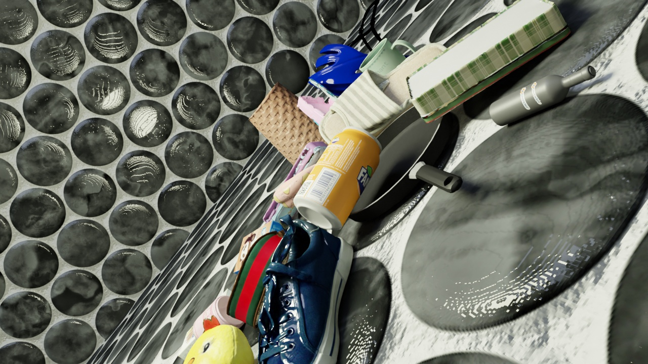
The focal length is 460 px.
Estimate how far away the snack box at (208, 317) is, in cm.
98.0
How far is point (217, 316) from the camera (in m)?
0.805
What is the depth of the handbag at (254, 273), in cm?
75.8
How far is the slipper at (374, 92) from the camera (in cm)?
82.9
